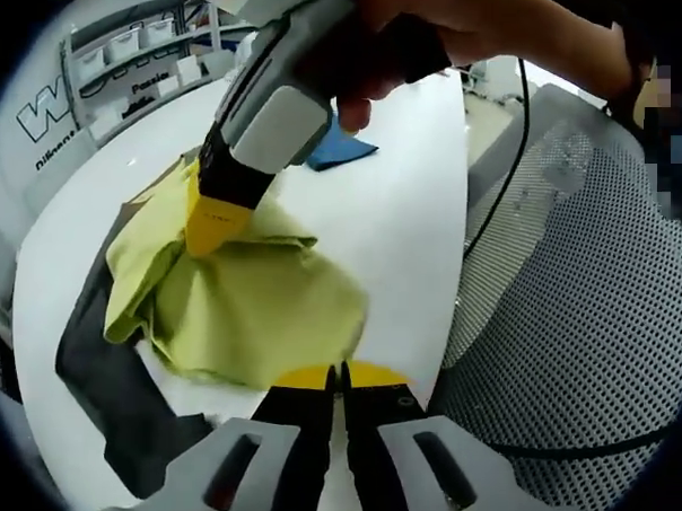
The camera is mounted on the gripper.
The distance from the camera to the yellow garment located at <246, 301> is 5.3 in.
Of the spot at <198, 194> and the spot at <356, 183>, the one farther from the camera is the spot at <356, 183>.
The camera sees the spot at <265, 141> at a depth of 2.6 in.
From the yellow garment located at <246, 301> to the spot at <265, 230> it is 1.8 in.
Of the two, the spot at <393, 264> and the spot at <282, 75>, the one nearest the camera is the spot at <282, 75>.
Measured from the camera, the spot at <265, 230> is 5.4 in away.
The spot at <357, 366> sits 3.9 in from the camera.
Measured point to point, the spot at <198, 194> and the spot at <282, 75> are 2.1 in apart.
